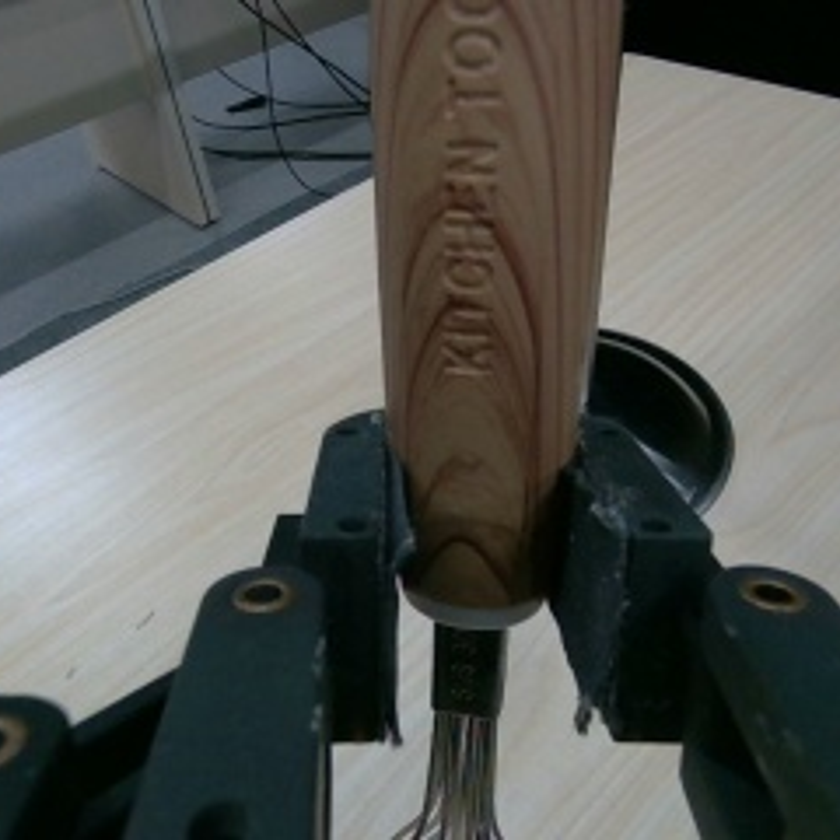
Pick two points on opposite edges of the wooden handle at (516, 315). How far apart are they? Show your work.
Real span ≈ 2.5 cm
Edge pixels: (383, 315), (596, 315)
Span in pixels = 596 − 383 = 213 px
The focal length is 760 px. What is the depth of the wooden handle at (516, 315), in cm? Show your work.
Depth = focal length × real span ÷ span in pixels = 760 × 2.5 ÷ 213 = 8.9 cm
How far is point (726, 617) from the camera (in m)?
0.068
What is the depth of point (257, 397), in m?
0.397
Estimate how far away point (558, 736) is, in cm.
26.0
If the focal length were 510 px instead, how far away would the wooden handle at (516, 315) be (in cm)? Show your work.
Depth = focal length × real span ÷ span in pixels = 510 × 2.5 ÷ 213 = 6.0 cm
